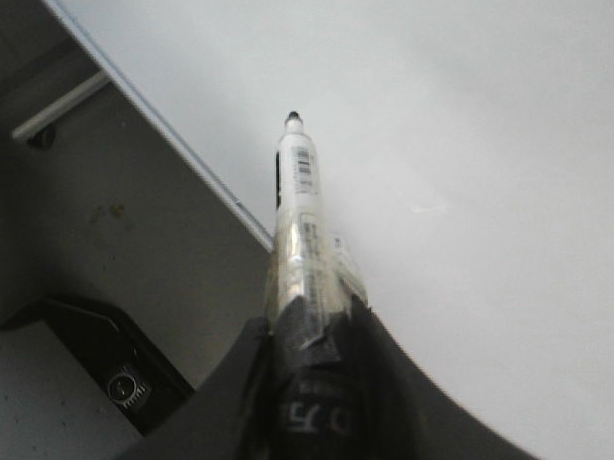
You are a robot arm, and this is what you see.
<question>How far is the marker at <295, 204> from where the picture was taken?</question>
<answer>About 15.8 cm</answer>
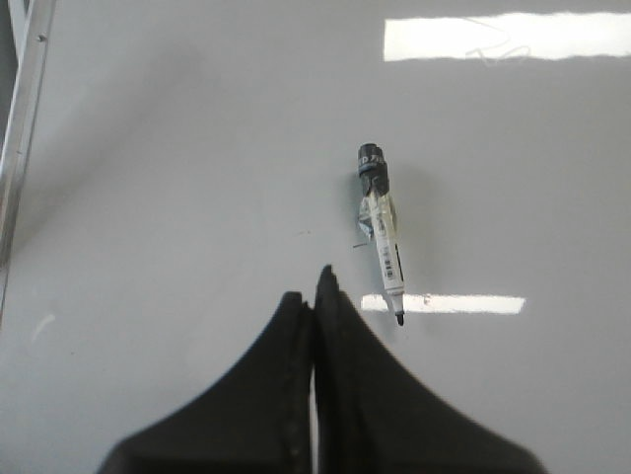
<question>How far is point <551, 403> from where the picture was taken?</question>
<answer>About 35.0 cm</answer>
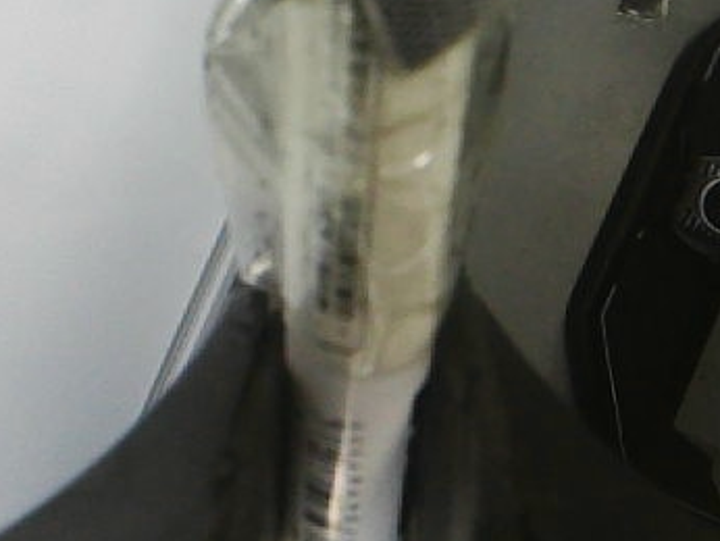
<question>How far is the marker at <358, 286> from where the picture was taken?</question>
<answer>About 10.1 cm</answer>
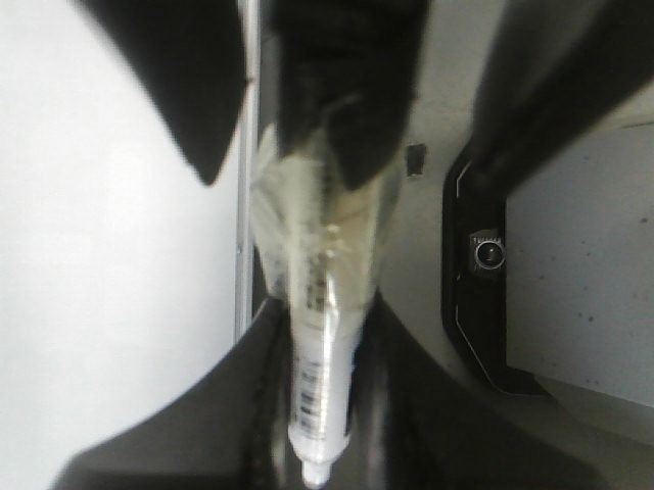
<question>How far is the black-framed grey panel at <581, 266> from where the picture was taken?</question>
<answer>About 63.3 cm</answer>
